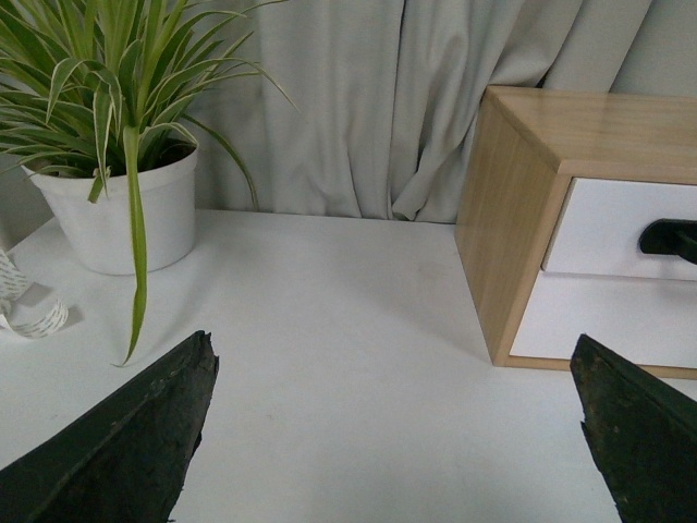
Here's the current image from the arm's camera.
Input: remaining fingertip advance to the potted plant @ (x=114, y=207) (centimetres)? Answer in JSON.
Output: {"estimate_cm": 33.6}
Input: What left-right shift would put the TCP in line with the potted plant @ (x=114, y=207) (centimetres)? Answer in JSON. Use signs: + is right.
Output: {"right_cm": -24.7}
